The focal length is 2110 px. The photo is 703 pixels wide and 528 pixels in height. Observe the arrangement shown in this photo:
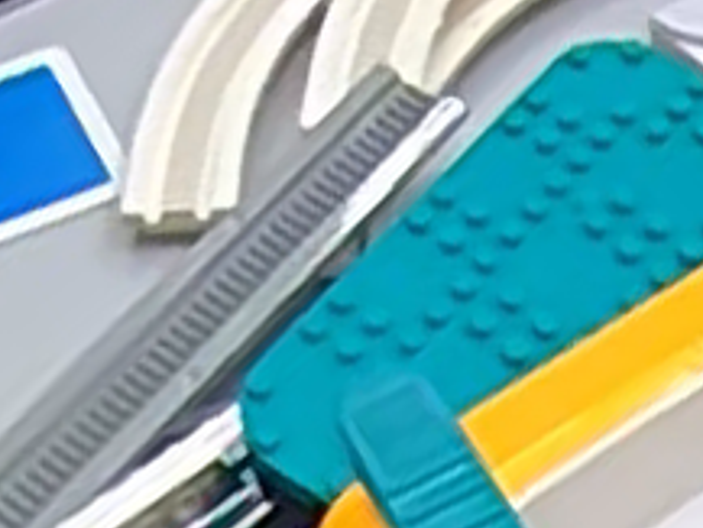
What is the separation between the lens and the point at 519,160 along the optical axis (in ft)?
1.354

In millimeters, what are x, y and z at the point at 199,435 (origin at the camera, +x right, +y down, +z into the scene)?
(-27, 31, 386)

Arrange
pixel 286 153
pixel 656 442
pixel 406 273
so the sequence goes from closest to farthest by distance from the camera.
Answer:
pixel 656 442 < pixel 406 273 < pixel 286 153

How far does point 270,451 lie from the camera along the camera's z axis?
0.369m

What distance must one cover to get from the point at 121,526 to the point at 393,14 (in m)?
0.145

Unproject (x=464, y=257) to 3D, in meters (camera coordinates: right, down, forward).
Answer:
(0.021, -0.001, 0.395)

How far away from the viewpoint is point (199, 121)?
46.4 centimetres

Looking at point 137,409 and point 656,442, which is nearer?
point 656,442

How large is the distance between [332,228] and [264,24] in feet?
0.267

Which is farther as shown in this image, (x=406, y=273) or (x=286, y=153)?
(x=286, y=153)

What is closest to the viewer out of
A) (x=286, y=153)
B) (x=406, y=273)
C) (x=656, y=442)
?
(x=656, y=442)

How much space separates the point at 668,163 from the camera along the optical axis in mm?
405

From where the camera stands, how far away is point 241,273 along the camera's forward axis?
1.365 feet

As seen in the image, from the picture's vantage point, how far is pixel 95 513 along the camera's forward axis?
0.374 meters

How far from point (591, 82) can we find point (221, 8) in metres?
0.093

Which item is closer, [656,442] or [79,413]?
[656,442]

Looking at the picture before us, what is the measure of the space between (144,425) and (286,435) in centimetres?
3.5

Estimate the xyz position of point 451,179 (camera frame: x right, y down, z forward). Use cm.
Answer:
(1.9, -1.6, 40.7)

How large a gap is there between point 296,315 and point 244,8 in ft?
0.361

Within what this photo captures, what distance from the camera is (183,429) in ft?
1.283

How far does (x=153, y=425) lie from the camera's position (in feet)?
1.295

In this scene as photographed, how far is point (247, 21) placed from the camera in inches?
18.84
